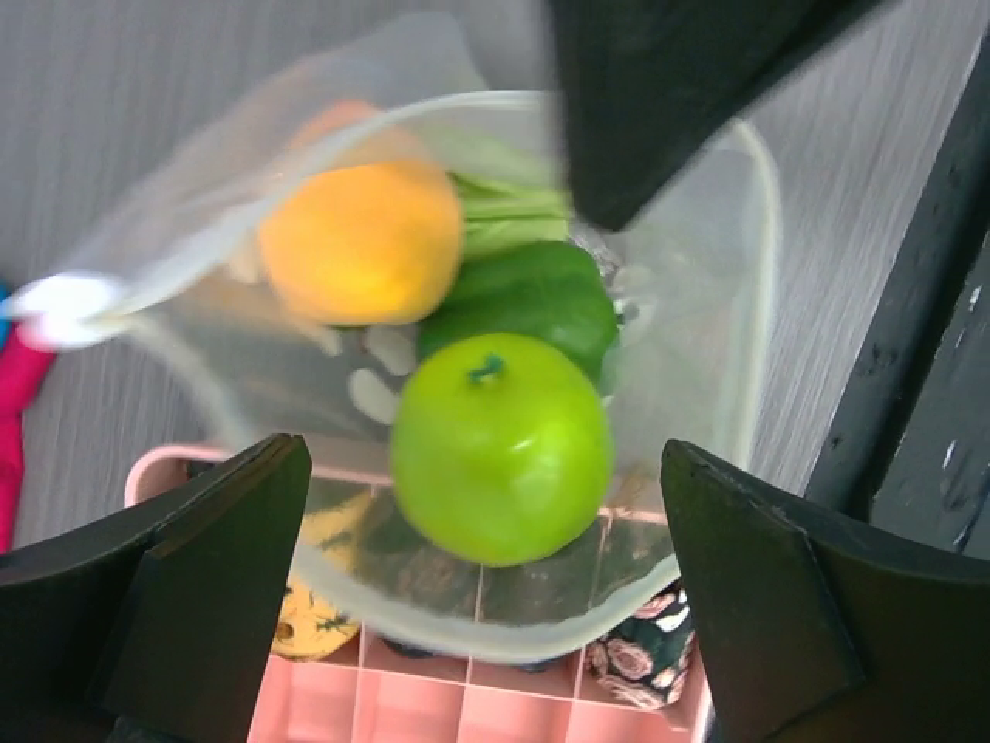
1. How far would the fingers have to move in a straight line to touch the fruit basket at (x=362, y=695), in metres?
0.320 m
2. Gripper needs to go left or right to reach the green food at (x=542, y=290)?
right
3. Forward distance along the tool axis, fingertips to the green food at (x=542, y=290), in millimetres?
105 mm
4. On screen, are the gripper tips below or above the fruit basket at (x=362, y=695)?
above
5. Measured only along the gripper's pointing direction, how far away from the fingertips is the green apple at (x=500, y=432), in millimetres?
22 mm
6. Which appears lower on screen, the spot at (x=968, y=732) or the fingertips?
the spot at (x=968, y=732)
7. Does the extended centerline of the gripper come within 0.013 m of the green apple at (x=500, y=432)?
no
